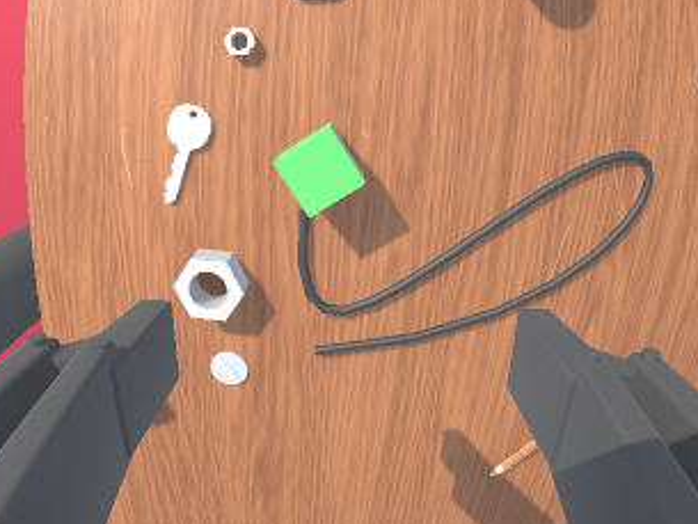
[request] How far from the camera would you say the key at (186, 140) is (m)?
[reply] 0.240 m
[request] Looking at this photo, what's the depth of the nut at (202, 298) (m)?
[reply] 0.263 m
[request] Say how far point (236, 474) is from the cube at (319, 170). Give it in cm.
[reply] 21.3 cm
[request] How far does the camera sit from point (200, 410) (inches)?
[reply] 11.7 in
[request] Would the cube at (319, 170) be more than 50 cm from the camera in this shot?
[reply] no
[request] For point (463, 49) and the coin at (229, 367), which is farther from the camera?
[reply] the coin at (229, 367)
